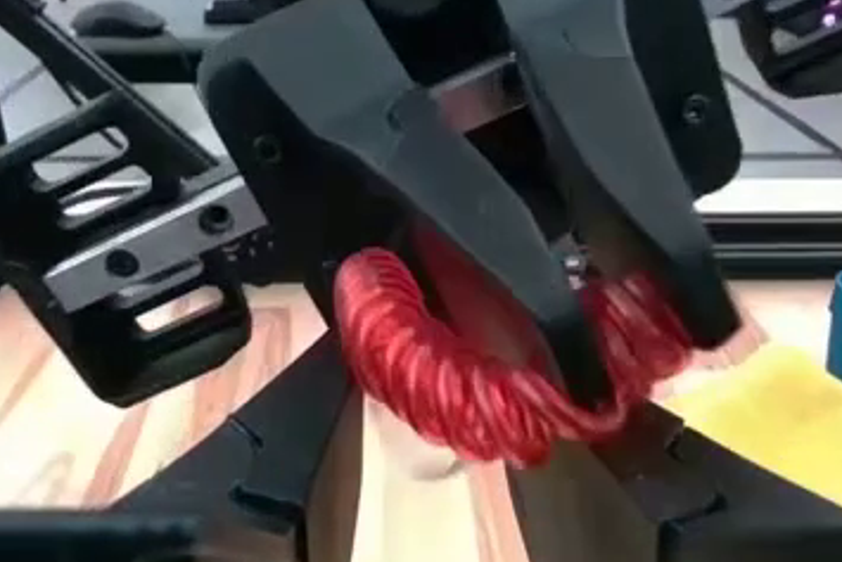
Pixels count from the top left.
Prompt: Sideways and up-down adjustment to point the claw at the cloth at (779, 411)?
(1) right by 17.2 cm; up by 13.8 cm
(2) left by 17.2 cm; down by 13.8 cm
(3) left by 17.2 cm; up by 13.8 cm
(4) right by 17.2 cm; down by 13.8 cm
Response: 4

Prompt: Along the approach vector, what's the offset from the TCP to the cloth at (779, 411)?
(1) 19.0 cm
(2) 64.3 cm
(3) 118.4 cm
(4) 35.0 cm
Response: 1

